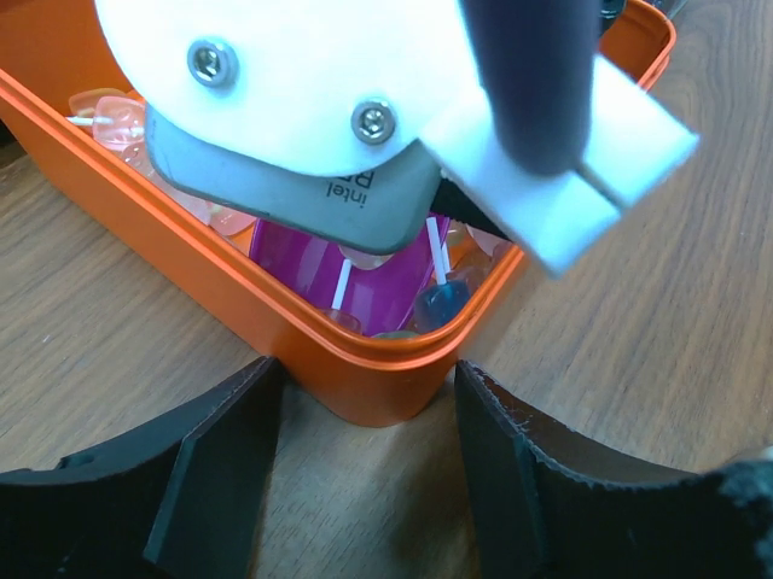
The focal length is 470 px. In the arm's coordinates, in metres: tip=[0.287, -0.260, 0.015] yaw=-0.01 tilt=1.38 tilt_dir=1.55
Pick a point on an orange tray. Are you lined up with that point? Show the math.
Orange tray: pixel (377, 382)
Spot straight below the gripper: (368, 371)
Gap right in the picture ≈ 0.002 m
Gap up in the picture ≈ -0.017 m
Picture right, in the arm's axes = (cos(yaw), sin(yaw)) = (cos(-0.01), sin(-0.01)) = (1.000, -0.010)
Picture up, in the arm's axes = (-sin(yaw), cos(yaw)) = (0.010, 1.000)
Move = gap right × picture right + gap up × picture up = 0.002 × (1.000, -0.010) + (-0.017) × (0.010, 1.000) = (0.002, -0.017) m
Target = tip + move = (0.287, -0.260) + (0.002, -0.017) = (0.289, -0.277) m
Length of the move = √(0.002² + (-0.017)²) = 0.017 m
Lined up (within 0.02 m)? 0.017 < 0.02, so yes
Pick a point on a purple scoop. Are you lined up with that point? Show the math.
Purple scoop: pixel (302, 259)
Spot straight below the gripper: (368, 371)
Gap right in the picture ≈ -0.020 m
Gap up in the picture ≈ 0.022 m
Picture right, in the arm's axes = (cos(yaw), sin(yaw)) = (cos(-0.01), sin(-0.01)) = (1.000, -0.010)
Picture up, in the arm's axes = (-sin(yaw), cos(yaw)) = (0.010, 1.000)
Move = gap right × picture right + gap up × picture up = -0.020 × (1.000, -0.010) + 0.022 × (0.010, 1.000) = (-0.020, 0.022) m
Target = tip + move = (0.287, -0.260) + (-0.020, 0.022) = (0.267, -0.238) m
Length of the move = √((-0.020)² + 0.022²) = 0.030 m
Lined up (within 0.02 m)? 0.030 ≥ 0.02, so no
